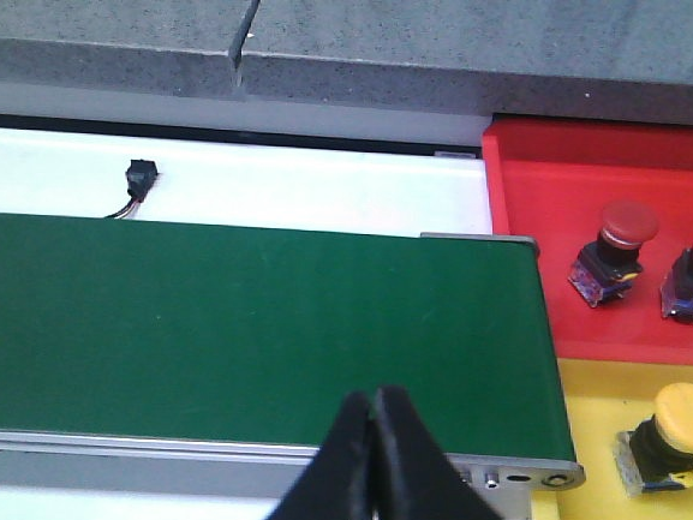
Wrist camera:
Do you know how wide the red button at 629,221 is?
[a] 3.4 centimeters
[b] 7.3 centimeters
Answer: a
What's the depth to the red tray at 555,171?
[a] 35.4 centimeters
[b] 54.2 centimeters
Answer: b
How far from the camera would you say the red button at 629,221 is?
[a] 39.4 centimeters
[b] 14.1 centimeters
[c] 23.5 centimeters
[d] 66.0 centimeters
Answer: a
